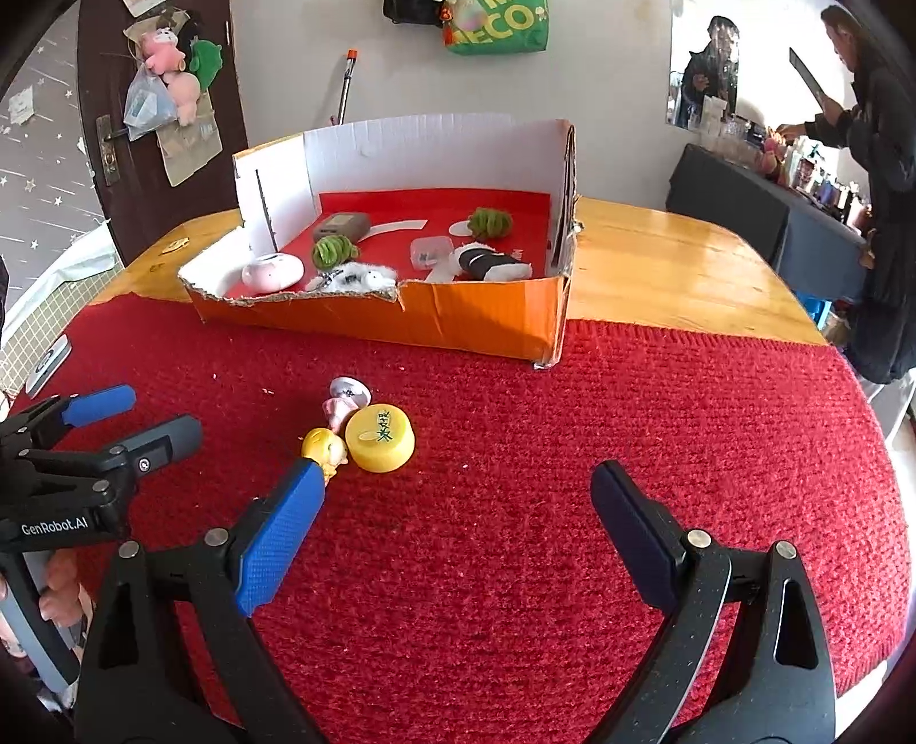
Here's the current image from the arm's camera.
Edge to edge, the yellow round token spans 2.8 cm.
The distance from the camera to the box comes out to 29.5 cm.
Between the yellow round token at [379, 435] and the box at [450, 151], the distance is 27.9 cm.
